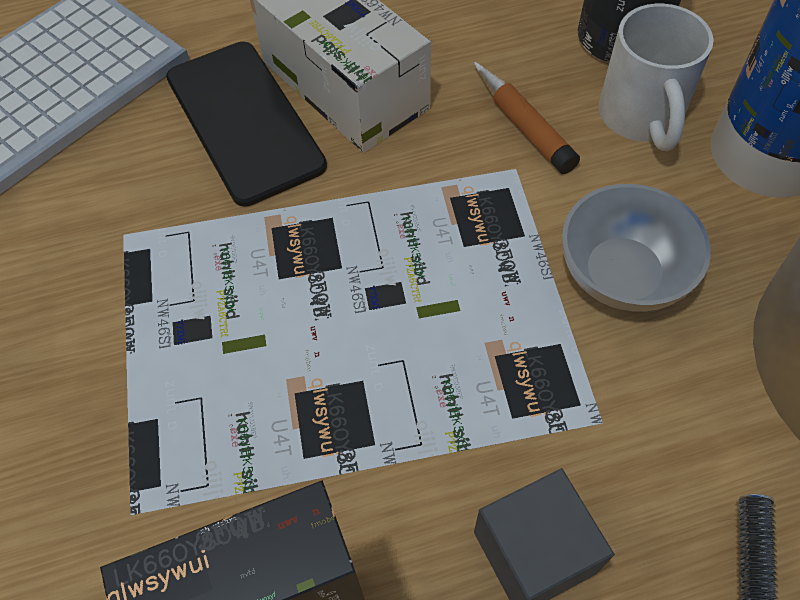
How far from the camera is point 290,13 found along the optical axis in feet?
1.977

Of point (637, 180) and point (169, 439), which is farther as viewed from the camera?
point (637, 180)

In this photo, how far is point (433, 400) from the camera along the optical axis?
0.520 metres

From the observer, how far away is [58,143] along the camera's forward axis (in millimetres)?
624

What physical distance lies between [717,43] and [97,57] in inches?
20.28

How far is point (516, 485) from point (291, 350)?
171 millimetres

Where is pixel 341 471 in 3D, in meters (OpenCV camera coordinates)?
(-0.036, 0.106, 0.498)

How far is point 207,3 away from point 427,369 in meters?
0.406

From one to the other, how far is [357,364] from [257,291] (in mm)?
92

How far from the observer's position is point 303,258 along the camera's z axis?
22.73 inches

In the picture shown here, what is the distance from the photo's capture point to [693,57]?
60.4 centimetres

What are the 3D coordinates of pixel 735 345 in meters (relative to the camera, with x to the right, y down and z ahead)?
(0.223, 0.030, 0.536)

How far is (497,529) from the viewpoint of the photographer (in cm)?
42.7

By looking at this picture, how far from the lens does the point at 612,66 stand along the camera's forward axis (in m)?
0.598

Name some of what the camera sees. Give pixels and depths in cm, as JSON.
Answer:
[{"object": "box", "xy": [348, 62], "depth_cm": 57.6}, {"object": "phone", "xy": [246, 123], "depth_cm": 63.2}]

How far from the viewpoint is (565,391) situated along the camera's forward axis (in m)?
0.522

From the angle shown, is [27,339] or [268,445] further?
[27,339]

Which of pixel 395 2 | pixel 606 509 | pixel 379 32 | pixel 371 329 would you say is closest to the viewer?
pixel 606 509
